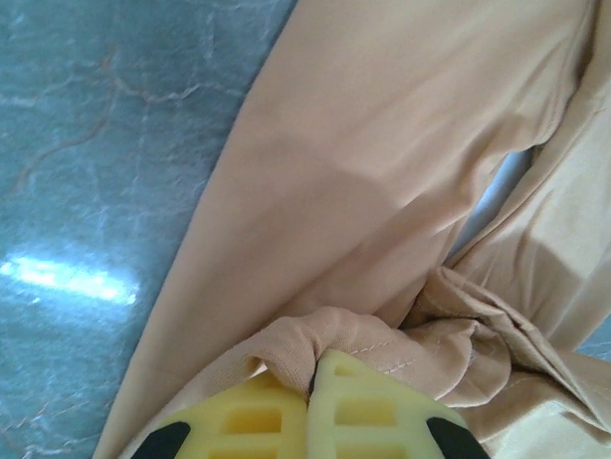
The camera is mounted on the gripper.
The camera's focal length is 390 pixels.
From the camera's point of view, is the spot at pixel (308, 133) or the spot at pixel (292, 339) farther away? the spot at pixel (308, 133)
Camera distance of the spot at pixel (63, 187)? around 10.2 cm
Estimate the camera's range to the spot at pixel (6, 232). around 10.3 cm
